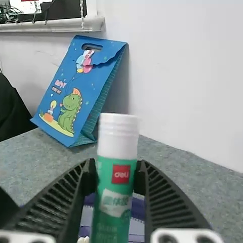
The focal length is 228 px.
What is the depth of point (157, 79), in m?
0.47
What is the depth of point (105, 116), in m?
0.12
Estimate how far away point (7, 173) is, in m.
0.44
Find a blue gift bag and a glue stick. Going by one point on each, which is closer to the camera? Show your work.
Blue gift bag: at (81, 91), depth ≈ 52.5 cm
Glue stick: at (114, 174), depth ≈ 11.6 cm
Depths: 11.6 < 52.5
Closer: glue stick
